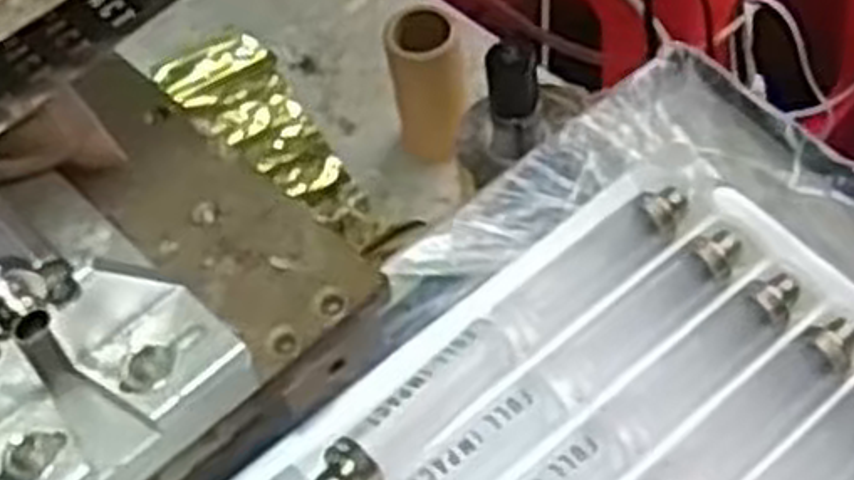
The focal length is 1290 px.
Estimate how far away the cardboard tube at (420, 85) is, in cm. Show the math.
Edges: (414, 6), (443, 163)
Actual span ~ 7.0 cm
Apparent span = sqrt((443 - 414)**2 + (163 - 6)**2) = 160 px
Distance from the camera = focal length * actual span / apparent span = 1290 * 7.0 / 160 = 56.4 cm
